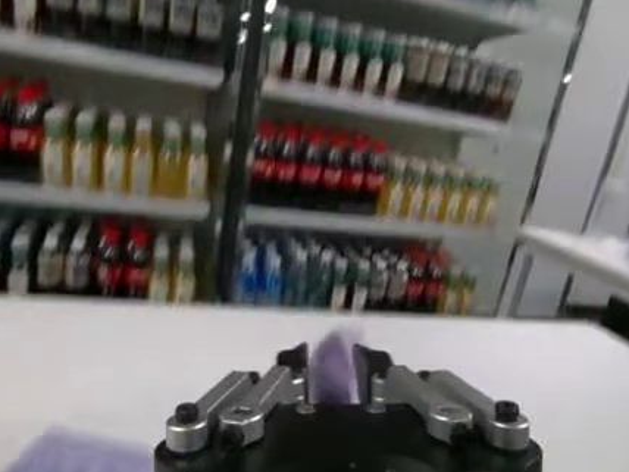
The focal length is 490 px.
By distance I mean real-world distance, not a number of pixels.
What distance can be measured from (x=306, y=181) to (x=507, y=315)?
76.8 centimetres

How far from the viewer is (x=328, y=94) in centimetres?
137.7

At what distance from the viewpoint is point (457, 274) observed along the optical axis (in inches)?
66.26

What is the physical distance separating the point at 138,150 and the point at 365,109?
656 mm

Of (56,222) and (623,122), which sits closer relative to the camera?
(56,222)

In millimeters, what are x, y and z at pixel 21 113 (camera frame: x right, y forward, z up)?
(-718, 1163, 298)

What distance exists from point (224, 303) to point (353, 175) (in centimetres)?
54.1

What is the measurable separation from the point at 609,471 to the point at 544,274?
96.79 inches

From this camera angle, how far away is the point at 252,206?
137.4 cm

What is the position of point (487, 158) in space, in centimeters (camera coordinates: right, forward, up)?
(62.6, 177.7, 28.2)

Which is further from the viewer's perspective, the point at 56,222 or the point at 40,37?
the point at 56,222

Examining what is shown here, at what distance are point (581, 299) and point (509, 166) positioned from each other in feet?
5.002

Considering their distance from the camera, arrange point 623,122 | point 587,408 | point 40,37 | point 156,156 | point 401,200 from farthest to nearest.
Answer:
1. point 623,122
2. point 401,200
3. point 156,156
4. point 40,37
5. point 587,408

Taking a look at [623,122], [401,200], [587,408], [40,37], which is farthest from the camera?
[623,122]

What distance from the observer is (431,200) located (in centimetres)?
158.9

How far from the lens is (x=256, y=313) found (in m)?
0.603

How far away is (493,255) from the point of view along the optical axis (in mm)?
1735

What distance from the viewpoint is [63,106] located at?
1285 millimetres

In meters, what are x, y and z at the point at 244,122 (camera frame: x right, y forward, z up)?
(-0.178, 1.237, 0.288)

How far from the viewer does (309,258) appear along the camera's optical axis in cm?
154.5

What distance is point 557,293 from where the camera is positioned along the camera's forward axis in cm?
276.0

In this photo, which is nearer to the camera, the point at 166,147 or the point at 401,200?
the point at 166,147

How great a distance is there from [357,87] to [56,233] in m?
0.954
